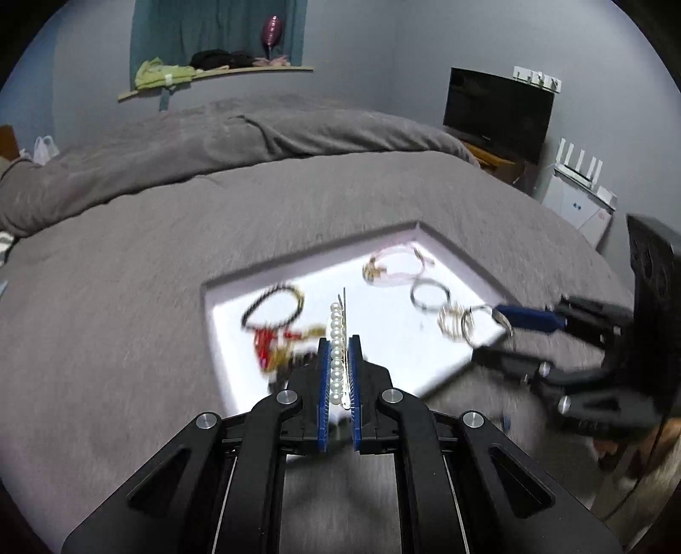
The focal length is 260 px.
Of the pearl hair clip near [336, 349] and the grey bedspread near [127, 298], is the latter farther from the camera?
Yes
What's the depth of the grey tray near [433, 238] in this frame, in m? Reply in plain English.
Roughly 0.332 meters.
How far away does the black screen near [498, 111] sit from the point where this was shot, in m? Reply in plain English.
Its depth is about 1.054 meters.
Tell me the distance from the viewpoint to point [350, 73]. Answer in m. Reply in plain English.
I'd say 1.848 meters.
